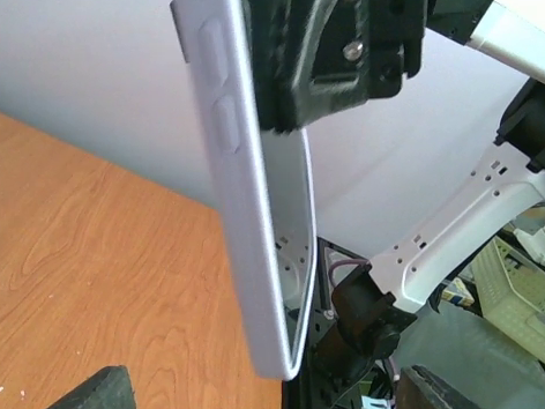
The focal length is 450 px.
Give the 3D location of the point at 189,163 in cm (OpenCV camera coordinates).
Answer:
(-14.4, -7.1, 78.8)

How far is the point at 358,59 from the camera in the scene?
17.3cm

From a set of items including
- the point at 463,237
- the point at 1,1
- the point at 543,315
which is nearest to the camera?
the point at 463,237

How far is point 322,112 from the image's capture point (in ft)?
0.491

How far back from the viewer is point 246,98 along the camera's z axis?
0.089 meters

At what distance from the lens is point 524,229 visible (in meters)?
1.366

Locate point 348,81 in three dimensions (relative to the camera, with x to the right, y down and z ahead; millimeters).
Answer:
(28, -46, 172)

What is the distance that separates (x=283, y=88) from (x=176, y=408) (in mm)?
401

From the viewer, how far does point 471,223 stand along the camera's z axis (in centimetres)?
45.2

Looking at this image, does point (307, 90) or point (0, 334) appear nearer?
point (307, 90)

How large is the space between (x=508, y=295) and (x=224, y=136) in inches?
36.10

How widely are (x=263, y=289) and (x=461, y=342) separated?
0.802 meters

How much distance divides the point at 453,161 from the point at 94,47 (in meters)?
0.611

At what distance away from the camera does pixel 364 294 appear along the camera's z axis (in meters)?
0.508

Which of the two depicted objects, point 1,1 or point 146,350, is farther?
point 1,1

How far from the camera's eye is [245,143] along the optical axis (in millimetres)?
93

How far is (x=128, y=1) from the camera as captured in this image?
2.195ft

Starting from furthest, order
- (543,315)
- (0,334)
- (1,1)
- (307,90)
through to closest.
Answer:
(543,315)
(1,1)
(0,334)
(307,90)

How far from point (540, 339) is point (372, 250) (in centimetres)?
36.4

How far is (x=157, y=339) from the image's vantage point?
49.1 cm

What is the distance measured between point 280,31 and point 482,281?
0.970 m

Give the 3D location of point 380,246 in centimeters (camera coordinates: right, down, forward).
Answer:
(20.7, 8.2, 87.3)

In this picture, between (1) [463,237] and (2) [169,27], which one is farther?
(2) [169,27]
